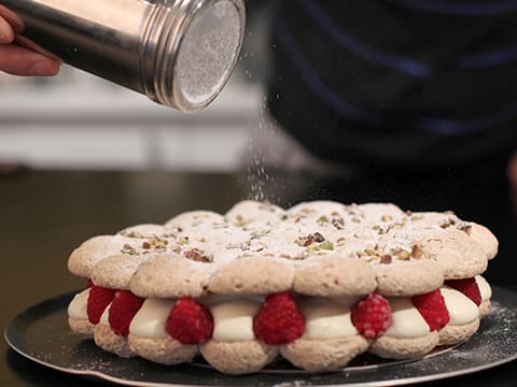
In terms of distance to the camera, between pixel (44, 290) and the raspberry near (279, 319) the larger belongs to pixel (44, 290).
The camera's distance to pixel (186, 52) comes out to seventy-one centimetres.
Pixel (434, 313) sits seventy centimetres from the camera.
The depth at pixel (263, 318) is sixty-eight centimetres.
Pixel (263, 318) lies at a distance from pixel (186, 52) of about thirteen centimetres.
